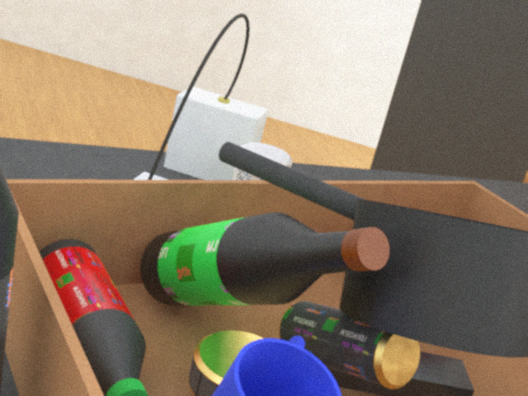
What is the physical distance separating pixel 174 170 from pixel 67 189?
0.400m

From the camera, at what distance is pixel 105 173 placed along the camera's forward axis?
3.351ft

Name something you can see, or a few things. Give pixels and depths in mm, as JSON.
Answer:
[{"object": "mug", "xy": [277, 371], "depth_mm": 525}, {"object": "can", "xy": [351, 344], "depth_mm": 614}]

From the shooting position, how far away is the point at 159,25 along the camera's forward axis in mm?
3734

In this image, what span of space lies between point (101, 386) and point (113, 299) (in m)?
0.081

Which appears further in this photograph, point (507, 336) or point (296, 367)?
point (507, 336)

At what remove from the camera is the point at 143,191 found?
2.393 feet

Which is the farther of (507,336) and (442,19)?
(442,19)

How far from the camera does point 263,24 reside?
3.606m

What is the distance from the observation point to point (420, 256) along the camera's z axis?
552 millimetres

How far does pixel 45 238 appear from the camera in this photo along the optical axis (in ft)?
2.302

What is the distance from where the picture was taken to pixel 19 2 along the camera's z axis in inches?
152.50

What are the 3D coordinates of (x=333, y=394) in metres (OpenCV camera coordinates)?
(0.047, 0.133, 0.497)

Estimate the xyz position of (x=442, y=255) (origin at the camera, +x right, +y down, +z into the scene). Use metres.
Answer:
(0.132, 0.042, 0.545)

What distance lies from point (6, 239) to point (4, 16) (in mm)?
3804

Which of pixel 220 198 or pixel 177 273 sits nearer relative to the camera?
pixel 177 273

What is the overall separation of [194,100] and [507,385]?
55.7cm

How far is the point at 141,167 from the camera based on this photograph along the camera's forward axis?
1.071 m
